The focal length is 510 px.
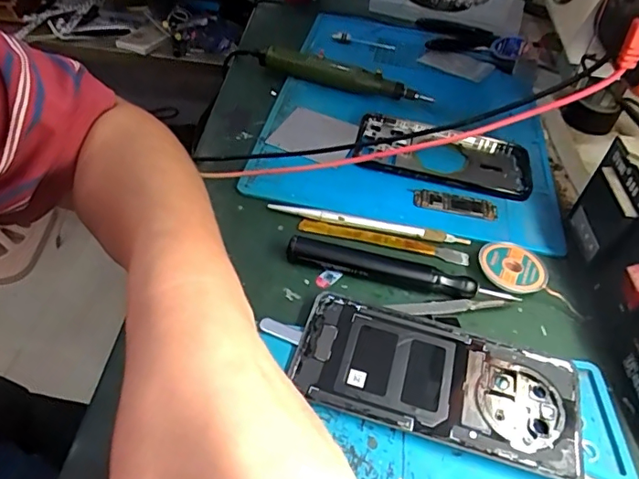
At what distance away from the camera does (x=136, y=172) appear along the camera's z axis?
0.28m

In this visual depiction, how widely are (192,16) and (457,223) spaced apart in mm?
874

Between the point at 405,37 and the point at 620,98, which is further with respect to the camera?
the point at 405,37

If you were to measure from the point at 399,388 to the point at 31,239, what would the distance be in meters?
1.25

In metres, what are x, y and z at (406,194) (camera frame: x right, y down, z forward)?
(0.069, -0.036, 0.402)

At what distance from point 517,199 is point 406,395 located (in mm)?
211

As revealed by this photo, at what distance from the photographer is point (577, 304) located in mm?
334

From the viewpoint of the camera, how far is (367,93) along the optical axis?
495 mm

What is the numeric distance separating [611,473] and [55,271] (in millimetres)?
1266

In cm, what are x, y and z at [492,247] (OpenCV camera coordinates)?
(12.0, 0.5, 35.4)

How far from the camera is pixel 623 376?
0.30 meters

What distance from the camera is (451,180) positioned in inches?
16.28

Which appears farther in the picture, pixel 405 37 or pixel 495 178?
pixel 405 37

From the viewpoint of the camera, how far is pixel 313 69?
0.50m

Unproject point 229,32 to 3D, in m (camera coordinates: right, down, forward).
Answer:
(-0.188, -0.434, 1.067)

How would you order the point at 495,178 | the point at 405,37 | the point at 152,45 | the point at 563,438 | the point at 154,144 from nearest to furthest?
1. the point at 563,438
2. the point at 154,144
3. the point at 495,178
4. the point at 405,37
5. the point at 152,45

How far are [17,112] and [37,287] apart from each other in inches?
43.15

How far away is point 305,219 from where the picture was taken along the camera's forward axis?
0.37m

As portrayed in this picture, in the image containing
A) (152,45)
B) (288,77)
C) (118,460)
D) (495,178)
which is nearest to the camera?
(118,460)

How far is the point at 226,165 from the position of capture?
392 millimetres

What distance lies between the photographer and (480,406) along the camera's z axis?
27.3 cm

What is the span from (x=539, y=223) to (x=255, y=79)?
29.7 centimetres

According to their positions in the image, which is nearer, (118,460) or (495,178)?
(118,460)
